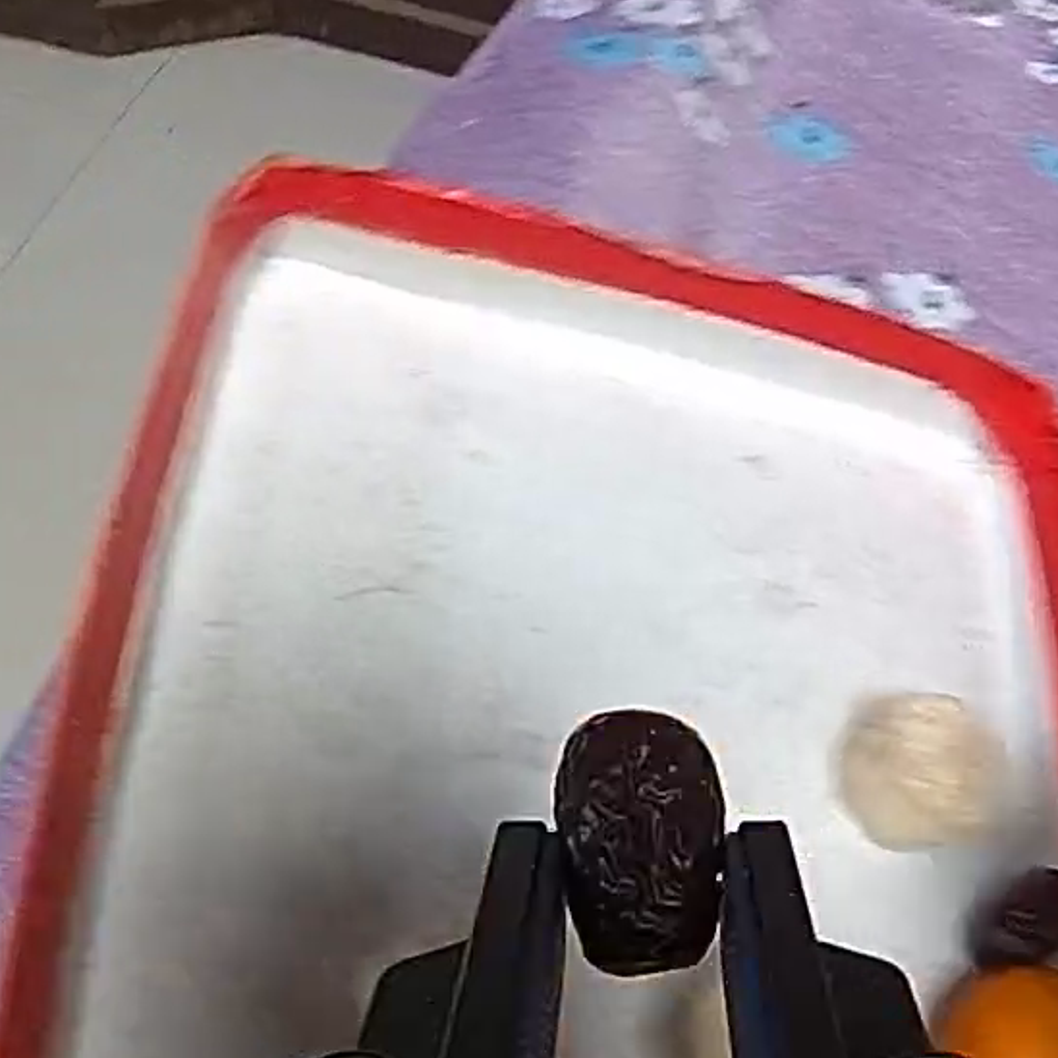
### With zero at the image's left edge, would a horizontal ruler reading at the pale round cake exceed one at the dark wrinkled date?
Yes.

### Which side edge of the image, right or left, would the pale round cake reach if pushed sideways along the longest route out?
Left.

